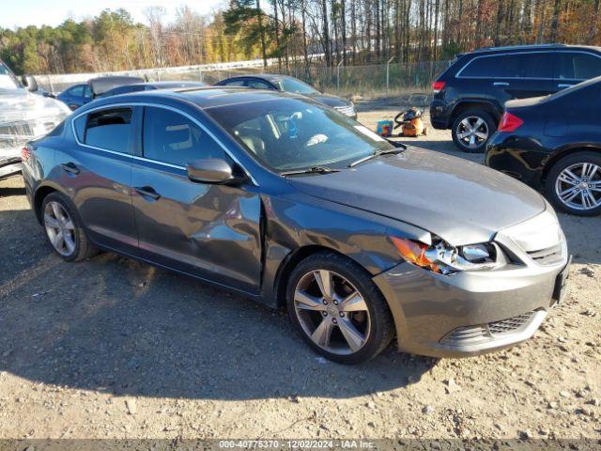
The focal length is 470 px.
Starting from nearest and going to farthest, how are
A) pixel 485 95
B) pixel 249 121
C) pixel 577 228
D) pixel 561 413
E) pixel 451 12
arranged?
pixel 561 413 → pixel 249 121 → pixel 577 228 → pixel 485 95 → pixel 451 12

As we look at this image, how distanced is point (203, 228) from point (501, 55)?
7679 millimetres

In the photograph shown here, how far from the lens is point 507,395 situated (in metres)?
2.68

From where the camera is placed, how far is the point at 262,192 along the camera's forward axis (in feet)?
10.1

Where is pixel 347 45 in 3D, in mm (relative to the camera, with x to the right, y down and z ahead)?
(4192, -15898, 41688)

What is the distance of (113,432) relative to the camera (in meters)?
2.56

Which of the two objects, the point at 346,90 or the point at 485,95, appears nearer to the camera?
the point at 485,95

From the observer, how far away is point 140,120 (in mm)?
3840

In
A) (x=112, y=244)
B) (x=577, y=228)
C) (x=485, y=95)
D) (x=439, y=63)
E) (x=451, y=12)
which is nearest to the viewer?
(x=112, y=244)

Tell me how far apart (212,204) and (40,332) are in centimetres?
167

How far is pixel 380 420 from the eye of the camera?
2547 mm

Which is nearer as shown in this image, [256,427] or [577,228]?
[256,427]

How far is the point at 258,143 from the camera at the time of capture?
337 centimetres

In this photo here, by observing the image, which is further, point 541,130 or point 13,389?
point 541,130

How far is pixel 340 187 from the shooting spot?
2.96 meters

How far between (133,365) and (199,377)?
0.49 m

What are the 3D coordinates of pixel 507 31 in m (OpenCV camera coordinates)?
(13.19, -12.36, 30.05)

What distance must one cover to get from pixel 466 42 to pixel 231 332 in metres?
33.4

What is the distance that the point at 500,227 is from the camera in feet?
8.84

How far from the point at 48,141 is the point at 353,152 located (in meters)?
3.10

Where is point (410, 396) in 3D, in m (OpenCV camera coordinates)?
(0.64, 0.99, 2.72)

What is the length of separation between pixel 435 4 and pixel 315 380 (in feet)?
125

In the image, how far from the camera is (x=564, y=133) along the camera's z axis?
5344mm
